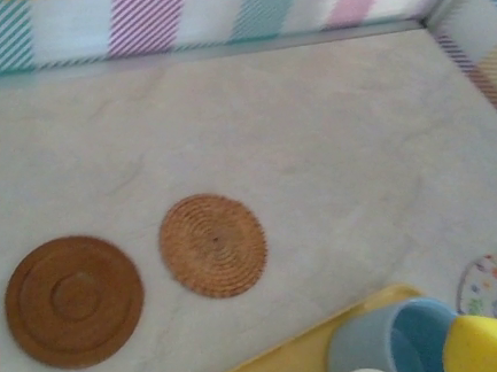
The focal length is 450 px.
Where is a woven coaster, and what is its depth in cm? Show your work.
Location: (212, 245)
Endpoints: (160, 246), (266, 246)
Apparent size = 266 - 160 = 106 px
Actual size ~ 10.6 cm
Depth = focal length * actual size / apparent size = 450 * 10.6 / 106 = 45.0 cm
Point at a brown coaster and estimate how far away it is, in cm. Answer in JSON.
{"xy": [74, 300], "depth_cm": 36.9}
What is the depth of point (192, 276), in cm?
41.1
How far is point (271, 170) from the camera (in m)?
0.509
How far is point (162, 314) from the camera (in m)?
0.389
